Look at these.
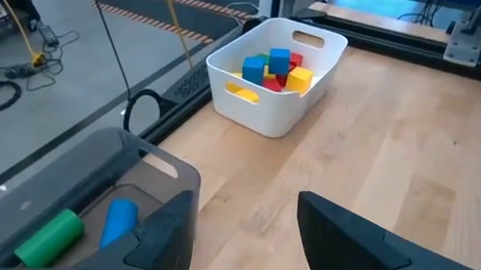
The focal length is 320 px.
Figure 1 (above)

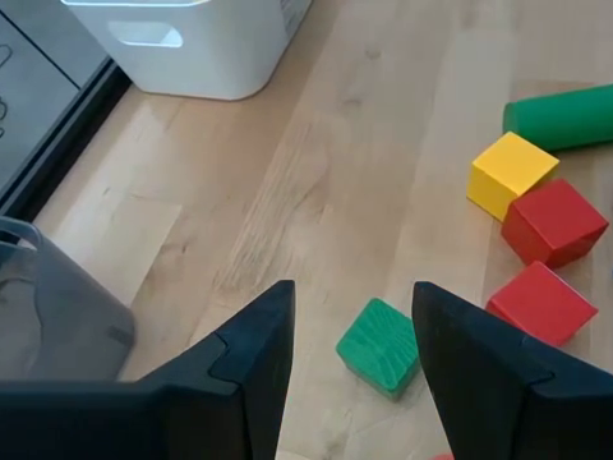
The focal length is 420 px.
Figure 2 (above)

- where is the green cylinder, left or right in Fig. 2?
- right
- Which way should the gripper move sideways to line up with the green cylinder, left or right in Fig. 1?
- left
